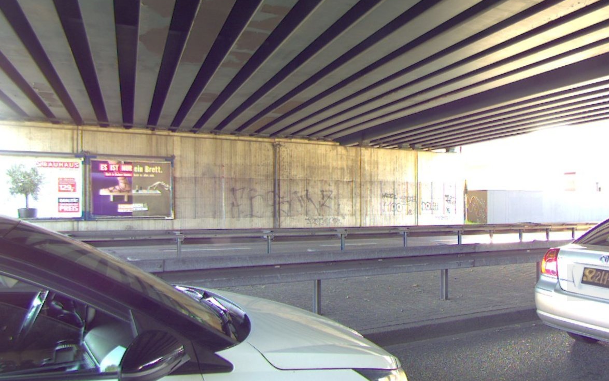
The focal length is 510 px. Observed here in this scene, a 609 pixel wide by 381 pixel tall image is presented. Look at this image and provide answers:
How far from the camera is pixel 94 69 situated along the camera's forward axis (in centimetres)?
1528

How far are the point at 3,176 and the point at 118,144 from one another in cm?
474

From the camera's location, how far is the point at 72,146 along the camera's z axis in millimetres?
23409

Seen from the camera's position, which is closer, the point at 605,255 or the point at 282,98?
the point at 605,255

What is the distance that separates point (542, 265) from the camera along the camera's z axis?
191 inches

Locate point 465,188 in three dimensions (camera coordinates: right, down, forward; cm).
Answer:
(1216, -15, 3783)

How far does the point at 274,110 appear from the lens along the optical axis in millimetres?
21770

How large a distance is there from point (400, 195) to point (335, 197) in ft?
15.7

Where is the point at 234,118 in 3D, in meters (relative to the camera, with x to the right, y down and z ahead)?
(-3.22, -3.22, 24.13)

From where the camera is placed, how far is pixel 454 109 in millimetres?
22245

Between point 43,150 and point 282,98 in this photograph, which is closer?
point 282,98

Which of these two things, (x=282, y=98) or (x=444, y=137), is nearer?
(x=282, y=98)

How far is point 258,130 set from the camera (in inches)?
1101

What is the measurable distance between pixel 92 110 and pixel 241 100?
24.0 feet

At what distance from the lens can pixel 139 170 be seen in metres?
24.6

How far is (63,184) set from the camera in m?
23.1

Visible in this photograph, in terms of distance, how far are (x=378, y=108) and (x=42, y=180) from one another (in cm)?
1473

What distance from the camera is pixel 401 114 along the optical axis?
26.4 meters

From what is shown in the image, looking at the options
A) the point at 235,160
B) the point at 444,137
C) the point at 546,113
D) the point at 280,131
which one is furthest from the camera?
the point at 444,137

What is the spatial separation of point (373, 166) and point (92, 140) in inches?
607

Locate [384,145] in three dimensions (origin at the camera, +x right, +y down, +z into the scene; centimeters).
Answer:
(491, -262, 3110)

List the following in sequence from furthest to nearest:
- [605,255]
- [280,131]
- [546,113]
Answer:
[280,131] → [546,113] → [605,255]

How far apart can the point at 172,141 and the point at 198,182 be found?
7.40ft
